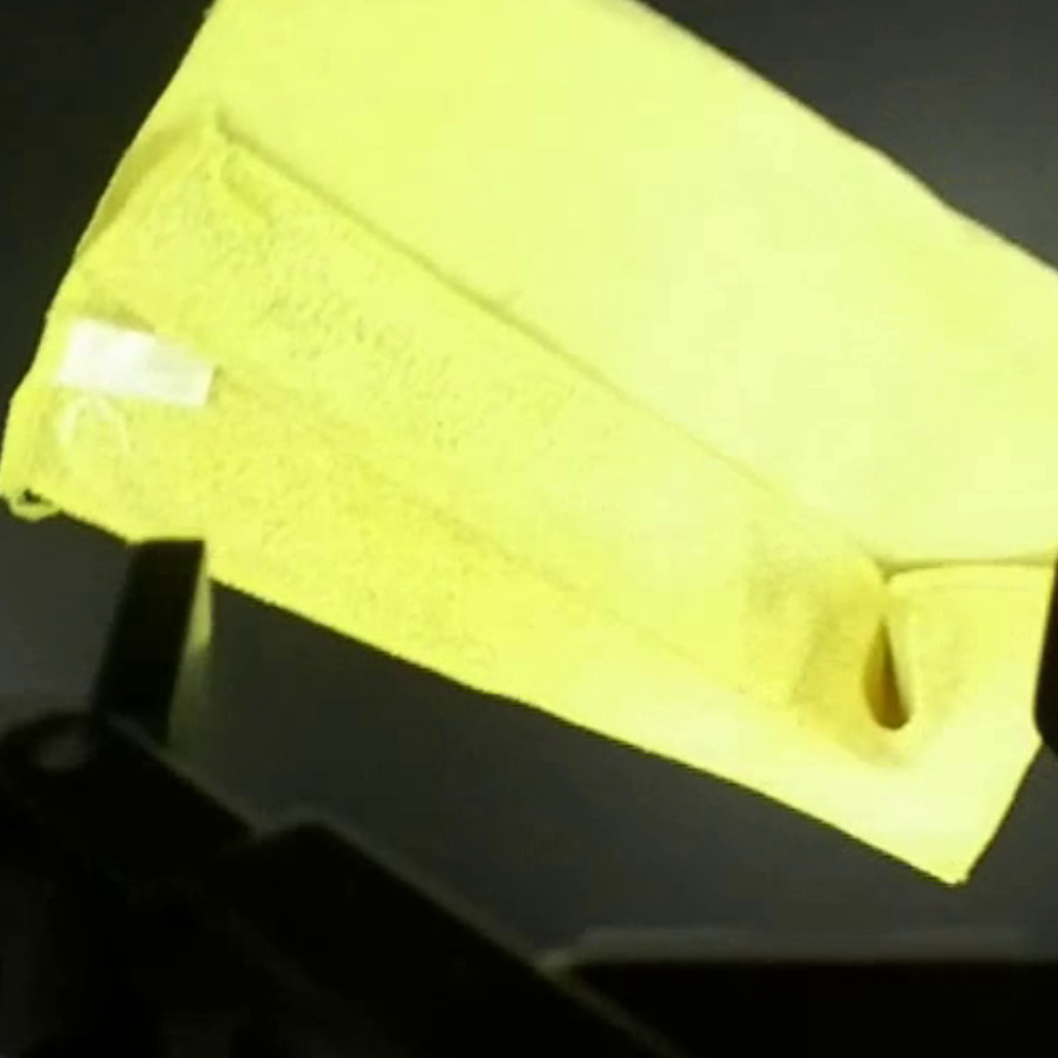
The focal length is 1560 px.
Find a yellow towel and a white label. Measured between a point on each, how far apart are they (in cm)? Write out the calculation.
Yellow towel: at (671, 241), depth ≈ 40.7 cm
White label: at (133, 362), depth ≈ 39.1 cm
Offset across the image ≈ 14.2 cm
Depth offset = 40.7 − 39.1 = 1.6 cm
Straight-line distance = √(offset across the image² + depth offset²) = √(14.2² + 1.6²) = 14.3 cm
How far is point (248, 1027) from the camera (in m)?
0.089
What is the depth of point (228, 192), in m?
0.385
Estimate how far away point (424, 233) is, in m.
0.397
